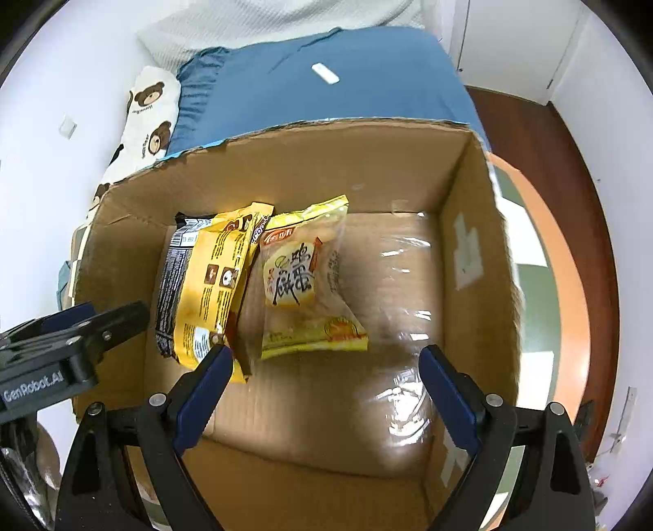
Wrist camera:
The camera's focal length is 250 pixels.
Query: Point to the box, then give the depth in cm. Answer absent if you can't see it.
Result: <347, 143>, 10.7 cm
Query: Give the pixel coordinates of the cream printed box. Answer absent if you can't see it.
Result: absent
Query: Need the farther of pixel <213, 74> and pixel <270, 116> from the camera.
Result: pixel <213, 74>
